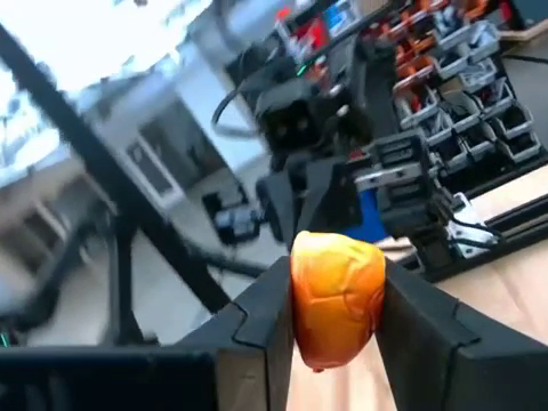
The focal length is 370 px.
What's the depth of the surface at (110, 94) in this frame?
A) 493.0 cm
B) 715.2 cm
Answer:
A) 493.0 cm
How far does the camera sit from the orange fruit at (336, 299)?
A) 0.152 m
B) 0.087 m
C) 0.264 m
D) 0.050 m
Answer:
B) 0.087 m
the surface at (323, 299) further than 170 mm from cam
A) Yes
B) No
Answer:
B) No
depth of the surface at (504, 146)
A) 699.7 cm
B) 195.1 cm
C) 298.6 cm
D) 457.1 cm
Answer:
B) 195.1 cm
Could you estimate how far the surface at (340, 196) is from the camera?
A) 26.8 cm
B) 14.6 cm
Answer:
A) 26.8 cm
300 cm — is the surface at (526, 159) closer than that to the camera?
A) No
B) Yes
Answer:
B) Yes
